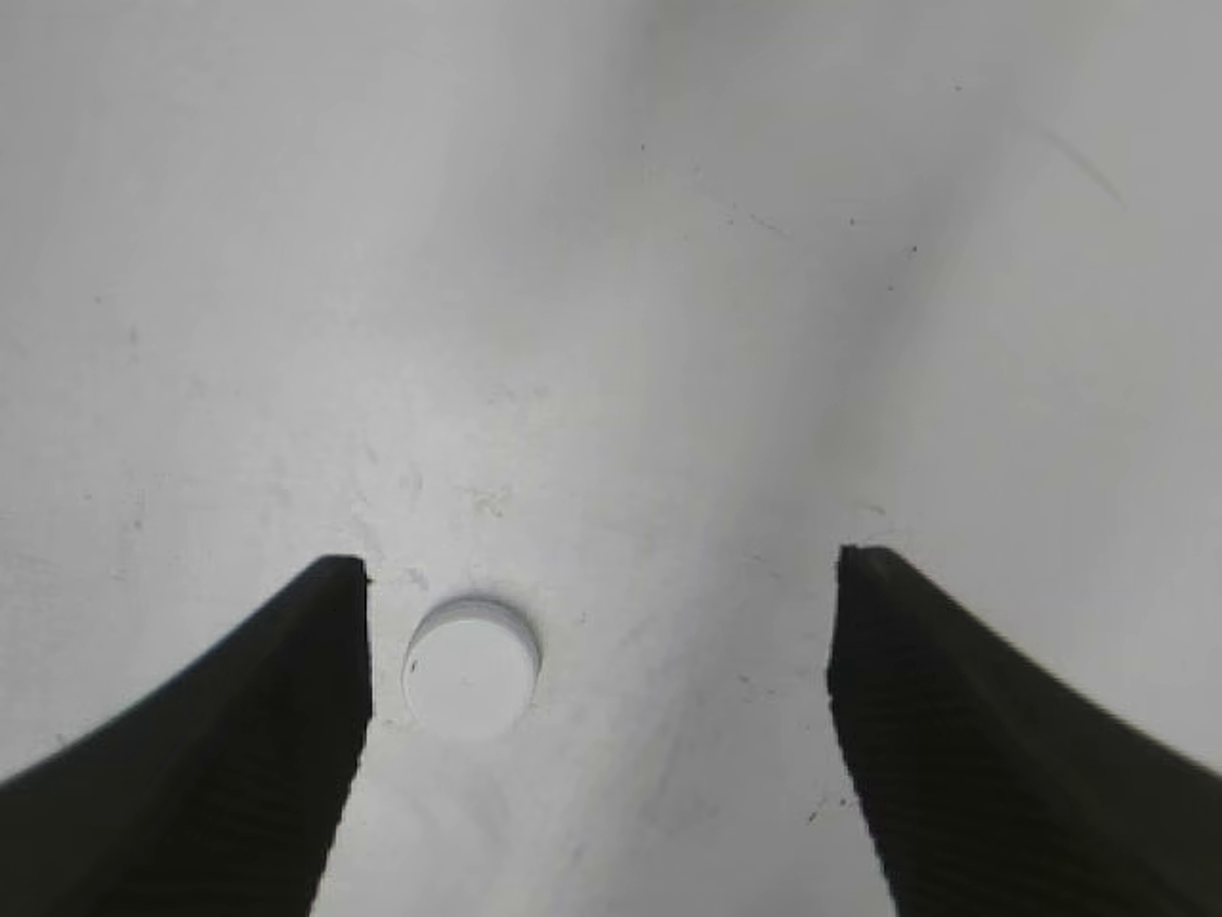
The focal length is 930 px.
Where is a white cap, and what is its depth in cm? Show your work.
Pixel: (472, 654)
Edges: (454, 738), (488, 599)
Apparent size = sqrt((488 - 454)^2 + (738 - 599)^2) = 143 px
True size: about 4.2 cm
Depth = focal length * true size / apparent size = 930 * 4.2 / 143 = 27.3 cm
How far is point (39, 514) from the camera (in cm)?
26.4
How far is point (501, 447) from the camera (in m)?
0.267
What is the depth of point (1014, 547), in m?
0.281
